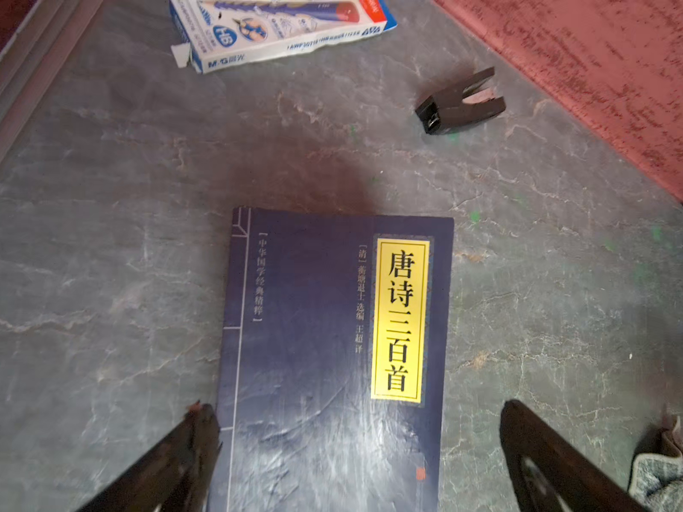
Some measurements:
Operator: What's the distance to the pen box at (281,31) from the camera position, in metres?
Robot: around 0.243 m
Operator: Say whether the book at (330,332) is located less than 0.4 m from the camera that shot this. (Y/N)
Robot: Y
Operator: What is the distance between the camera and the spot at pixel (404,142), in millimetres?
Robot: around 290 mm
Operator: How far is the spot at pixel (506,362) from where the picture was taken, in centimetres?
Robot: around 29.9 cm
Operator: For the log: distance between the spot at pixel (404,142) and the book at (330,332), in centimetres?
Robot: around 20.3 cm
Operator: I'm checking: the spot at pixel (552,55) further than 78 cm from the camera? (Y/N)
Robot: N
